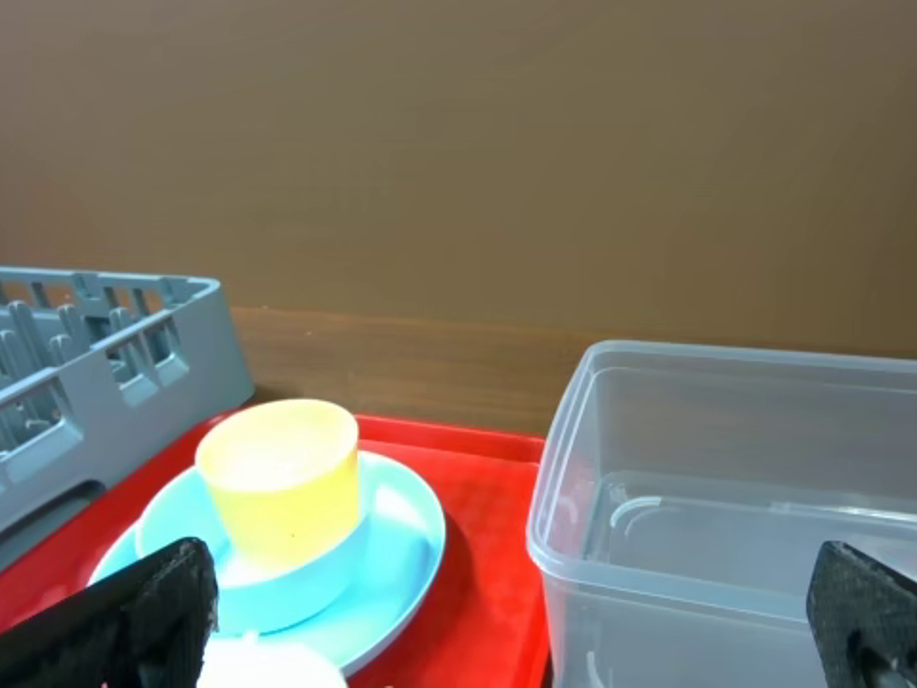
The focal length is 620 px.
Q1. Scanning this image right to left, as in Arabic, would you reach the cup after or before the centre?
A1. after

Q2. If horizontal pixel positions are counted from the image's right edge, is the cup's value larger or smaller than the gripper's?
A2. larger

